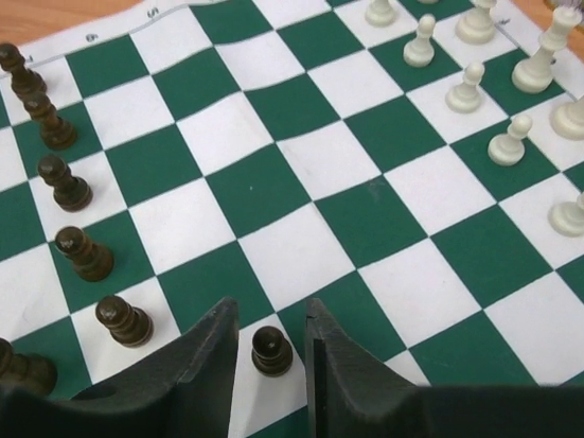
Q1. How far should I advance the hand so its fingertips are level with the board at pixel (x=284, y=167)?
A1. 8.7cm

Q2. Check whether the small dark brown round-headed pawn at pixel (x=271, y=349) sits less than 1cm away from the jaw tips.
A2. no

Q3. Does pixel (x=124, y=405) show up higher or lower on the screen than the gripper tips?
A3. lower

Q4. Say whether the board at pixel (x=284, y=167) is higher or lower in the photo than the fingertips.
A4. higher

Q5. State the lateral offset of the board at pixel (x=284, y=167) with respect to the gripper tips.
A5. right: 0.4cm

